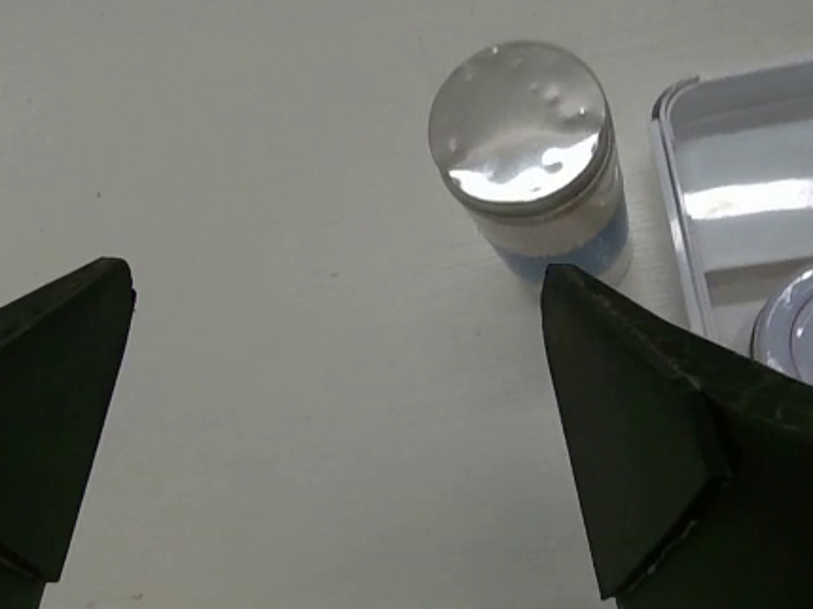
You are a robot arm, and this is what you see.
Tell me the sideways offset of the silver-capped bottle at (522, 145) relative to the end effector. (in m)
Right: 0.055m
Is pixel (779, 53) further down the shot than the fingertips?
No
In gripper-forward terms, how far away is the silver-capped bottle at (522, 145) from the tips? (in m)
0.077m
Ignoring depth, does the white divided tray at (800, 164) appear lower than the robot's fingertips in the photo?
No
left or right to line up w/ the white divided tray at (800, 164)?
Right
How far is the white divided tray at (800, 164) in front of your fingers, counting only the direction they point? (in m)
0.141m
